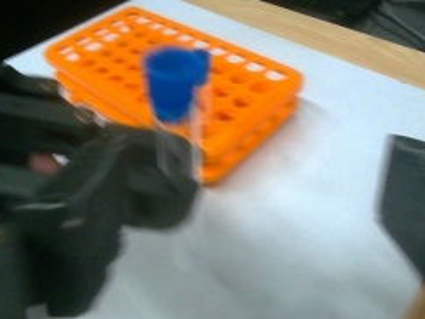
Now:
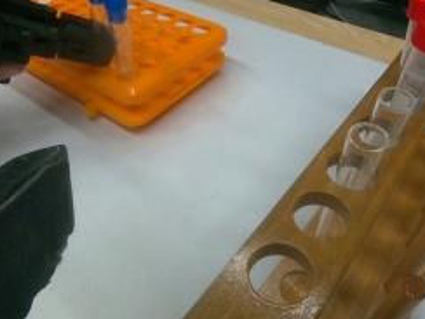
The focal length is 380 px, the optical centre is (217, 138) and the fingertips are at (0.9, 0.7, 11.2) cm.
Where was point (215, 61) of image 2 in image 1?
[289, 107]
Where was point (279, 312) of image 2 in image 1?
out of view
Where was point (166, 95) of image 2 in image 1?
[241, 147]
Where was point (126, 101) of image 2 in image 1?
[205, 161]
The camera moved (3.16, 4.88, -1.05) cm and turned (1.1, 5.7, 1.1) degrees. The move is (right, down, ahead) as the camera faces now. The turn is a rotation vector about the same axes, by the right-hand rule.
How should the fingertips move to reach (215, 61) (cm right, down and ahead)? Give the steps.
In image 1: (289, 107)
Lens distortion: small
Corrected for the turn = (289, 107) rotated by (-1.1, -5.7, -1.1) degrees = (250, 114)
Parallax in y = 114 - 61 = 53 px
Pixels from centre = 114 - 138 = -24 px
Depth = (focal length · move down - pixels from centre · move ahead) / parallax = (380 · 4.88 - (-24) · (-1.05)) / 53 = (1854.4 - 25.2) / 53 = 1829.2 / 53 = 34.5 cm
Right of the camera = (x - centre x) · depth / focal length = (215 - 217) · 34.5 / 380 = -0.2 cm
Down from the camera = (y - centre y) · depth / focal length = (61 - 138) · 34.5 / 380 = -7.0 cm
From the fingertips = (right, down, depth) - fingertips = (-0.2, -7.0, 34.5) - (0.9, 0.7, 11.2) = (-1.1, -7.7, 23.3) cm
Between the fingers? no
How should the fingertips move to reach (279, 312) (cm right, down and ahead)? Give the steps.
In image 1: out of view, so can't triangulate
Estimated depth ≈ 12.2 cm
Right of the camera = (x - centre x) · depth / focal length = (279 - 217) · 12.2 / 380 = 2.0 cm
Down from the camera = (y - centre y) · depth / focal length = (312 - 138) · 12.2 / 380 = 5.6 cm
From the fingertips = (right, down, depth) - fingertips = (2.0, 5.6, 12.2) - (0.9, 0.7, 11.2) = (1.1, 4.9, 1.0) cm
Between the fingers? no
